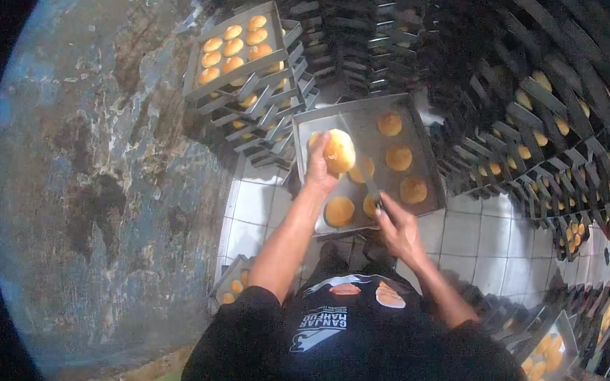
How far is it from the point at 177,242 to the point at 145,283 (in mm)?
322

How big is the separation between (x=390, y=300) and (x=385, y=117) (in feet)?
2.116

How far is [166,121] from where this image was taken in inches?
36.50

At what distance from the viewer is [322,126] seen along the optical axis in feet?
2.776

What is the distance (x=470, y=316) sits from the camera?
30.4cm

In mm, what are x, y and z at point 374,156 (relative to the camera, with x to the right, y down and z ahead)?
(248, -121, 772)

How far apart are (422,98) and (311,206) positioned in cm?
164.5

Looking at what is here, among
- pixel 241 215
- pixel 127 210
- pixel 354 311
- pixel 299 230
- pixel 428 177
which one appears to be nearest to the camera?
pixel 354 311

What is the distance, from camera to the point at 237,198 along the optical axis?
1643mm

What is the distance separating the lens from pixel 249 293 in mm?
353

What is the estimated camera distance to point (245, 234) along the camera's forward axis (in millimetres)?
1596

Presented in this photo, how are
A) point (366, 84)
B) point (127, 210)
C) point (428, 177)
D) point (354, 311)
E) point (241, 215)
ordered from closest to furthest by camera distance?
point (354, 311), point (428, 177), point (127, 210), point (366, 84), point (241, 215)

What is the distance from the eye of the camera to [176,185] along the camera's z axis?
1.081 m

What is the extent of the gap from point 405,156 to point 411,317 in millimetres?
565

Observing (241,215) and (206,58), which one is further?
(241,215)

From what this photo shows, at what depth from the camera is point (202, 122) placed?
1.205 meters

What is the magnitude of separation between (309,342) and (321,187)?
325mm

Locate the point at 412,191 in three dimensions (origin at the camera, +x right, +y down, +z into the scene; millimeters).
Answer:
(362, 4, 691)

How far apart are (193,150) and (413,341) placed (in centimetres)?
132.5

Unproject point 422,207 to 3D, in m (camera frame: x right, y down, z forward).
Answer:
(0.389, 0.059, 0.672)

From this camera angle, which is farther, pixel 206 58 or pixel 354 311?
pixel 206 58

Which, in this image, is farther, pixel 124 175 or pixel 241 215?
pixel 241 215

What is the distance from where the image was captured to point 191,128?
1120 millimetres
